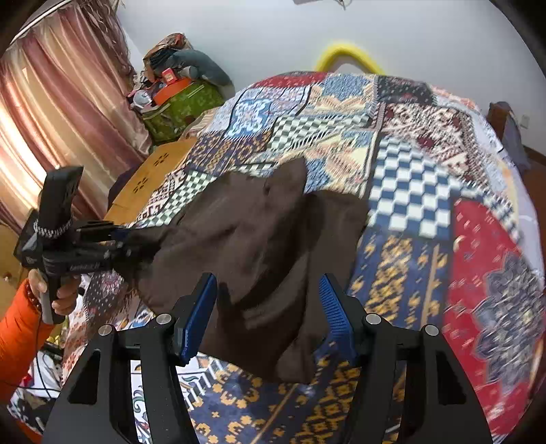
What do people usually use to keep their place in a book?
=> A bookmark
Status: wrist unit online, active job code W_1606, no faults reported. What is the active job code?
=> W_1606
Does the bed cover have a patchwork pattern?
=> Yes, it does.
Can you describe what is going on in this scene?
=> A dark piece of cloth lies on a bed with a colourful patchwork cover, and black gripper fingers reach in from the bottom. On the left, a hand in an orange sleeve holds another black device by the cloth. Curtains and a pile of belongings are in the background.
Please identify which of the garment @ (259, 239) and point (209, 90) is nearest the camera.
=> The garment @ (259, 239).
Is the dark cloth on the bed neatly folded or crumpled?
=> The dark cloth is crumpled and bunched up on the bed.
